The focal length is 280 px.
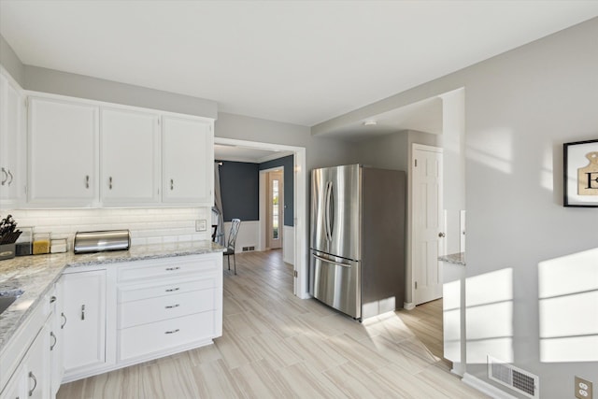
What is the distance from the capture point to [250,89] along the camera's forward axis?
2699 mm

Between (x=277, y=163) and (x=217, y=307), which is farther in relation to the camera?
(x=277, y=163)

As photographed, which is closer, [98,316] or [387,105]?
[98,316]

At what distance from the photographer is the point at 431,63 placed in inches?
85.7

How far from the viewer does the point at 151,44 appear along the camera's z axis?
193cm

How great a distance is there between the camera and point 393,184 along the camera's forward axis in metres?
3.52

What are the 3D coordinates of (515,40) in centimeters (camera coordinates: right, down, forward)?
(144, -106, 186)

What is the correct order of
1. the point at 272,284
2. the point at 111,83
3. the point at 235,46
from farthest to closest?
the point at 272,284 → the point at 111,83 → the point at 235,46

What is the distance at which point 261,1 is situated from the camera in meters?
1.51

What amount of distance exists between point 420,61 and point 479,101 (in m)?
0.55

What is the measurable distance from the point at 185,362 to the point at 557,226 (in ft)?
9.74

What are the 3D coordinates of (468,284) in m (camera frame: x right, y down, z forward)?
(1.33, 0.67, 2.18)

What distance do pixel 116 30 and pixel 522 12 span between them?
2.45 m

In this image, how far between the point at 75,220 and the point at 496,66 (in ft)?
12.3

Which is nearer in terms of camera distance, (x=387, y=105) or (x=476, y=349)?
(x=476, y=349)

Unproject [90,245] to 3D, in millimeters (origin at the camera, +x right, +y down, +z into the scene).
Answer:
(-1825, 400, 2430)

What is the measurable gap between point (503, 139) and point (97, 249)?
338 cm

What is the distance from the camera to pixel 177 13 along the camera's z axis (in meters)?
1.61

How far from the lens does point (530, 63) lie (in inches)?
73.5

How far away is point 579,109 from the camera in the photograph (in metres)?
1.65

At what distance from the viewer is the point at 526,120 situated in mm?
1873

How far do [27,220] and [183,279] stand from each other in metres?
1.40

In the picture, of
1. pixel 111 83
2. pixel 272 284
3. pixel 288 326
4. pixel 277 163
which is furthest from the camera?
pixel 277 163
